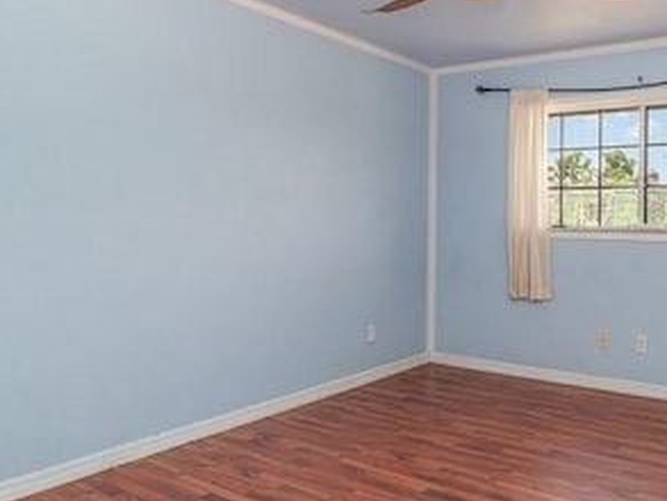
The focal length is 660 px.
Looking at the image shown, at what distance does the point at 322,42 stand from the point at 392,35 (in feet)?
1.56

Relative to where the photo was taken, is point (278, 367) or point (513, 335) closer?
point (278, 367)

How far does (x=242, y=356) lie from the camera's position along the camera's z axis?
12.9ft

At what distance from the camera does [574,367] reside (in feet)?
15.1

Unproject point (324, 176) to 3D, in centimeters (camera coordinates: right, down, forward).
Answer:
(-4, -50, 439)

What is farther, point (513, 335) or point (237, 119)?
point (513, 335)

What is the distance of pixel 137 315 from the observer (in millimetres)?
3409

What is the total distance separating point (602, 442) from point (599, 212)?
1.78 m

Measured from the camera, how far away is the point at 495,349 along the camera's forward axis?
5.01m

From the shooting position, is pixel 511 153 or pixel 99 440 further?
pixel 511 153

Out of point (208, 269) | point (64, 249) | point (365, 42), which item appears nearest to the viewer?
point (64, 249)

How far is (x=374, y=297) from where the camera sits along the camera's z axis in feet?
15.9

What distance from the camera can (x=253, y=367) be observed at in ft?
13.1

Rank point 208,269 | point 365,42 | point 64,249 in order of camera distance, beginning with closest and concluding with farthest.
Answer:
point 64,249
point 208,269
point 365,42

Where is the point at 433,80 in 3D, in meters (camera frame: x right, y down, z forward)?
(0.84, -1.40, 5.29)

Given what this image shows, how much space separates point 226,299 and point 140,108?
1.12 meters

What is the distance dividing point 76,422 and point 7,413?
31 cm

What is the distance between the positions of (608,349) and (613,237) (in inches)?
30.5

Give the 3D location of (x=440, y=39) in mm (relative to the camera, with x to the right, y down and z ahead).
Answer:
(742, -1441, 4375)

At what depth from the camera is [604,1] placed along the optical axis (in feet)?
11.2

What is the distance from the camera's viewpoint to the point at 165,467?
3319 mm

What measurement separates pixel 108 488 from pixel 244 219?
1500 millimetres

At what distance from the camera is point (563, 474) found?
9.87ft
